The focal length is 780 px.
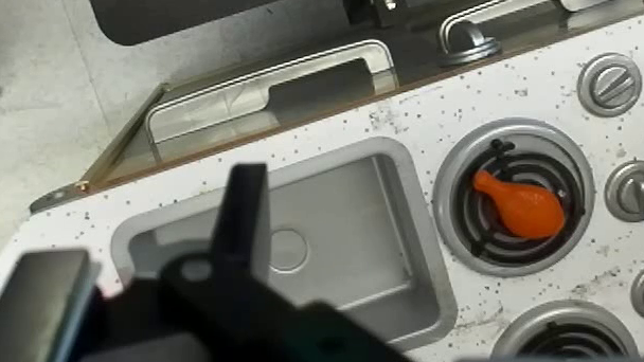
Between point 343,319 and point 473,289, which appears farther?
point 473,289

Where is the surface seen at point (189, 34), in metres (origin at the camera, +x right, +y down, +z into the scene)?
(-0.195, -0.216, 1.130)

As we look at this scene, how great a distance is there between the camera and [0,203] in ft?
3.898

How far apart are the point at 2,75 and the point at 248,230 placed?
43.98 inches

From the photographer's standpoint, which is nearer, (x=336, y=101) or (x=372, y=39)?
(x=336, y=101)

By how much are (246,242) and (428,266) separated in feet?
1.731

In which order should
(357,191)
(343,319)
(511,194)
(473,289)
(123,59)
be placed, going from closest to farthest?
(343,319)
(511,194)
(473,289)
(357,191)
(123,59)

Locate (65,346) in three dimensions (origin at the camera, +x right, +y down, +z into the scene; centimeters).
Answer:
(-3.1, 2.0, 10.0)

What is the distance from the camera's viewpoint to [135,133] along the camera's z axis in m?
0.797

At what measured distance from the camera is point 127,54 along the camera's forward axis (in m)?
1.135

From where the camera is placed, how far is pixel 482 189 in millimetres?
602

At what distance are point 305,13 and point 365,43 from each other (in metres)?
0.425

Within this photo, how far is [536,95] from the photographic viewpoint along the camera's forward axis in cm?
60.6

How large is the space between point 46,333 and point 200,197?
52.5 cm

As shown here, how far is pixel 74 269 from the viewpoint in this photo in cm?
11.3

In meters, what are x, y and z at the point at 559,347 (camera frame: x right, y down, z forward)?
(0.201, 0.140, 0.666)

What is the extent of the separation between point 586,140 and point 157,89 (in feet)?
2.326

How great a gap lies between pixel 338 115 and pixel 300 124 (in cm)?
3.4

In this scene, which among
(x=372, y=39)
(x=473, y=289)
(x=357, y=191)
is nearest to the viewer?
(x=473, y=289)

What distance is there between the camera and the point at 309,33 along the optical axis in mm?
1139

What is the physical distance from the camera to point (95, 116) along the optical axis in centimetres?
115.8

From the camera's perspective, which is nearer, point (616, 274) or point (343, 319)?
point (343, 319)

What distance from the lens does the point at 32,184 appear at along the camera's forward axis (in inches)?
46.54
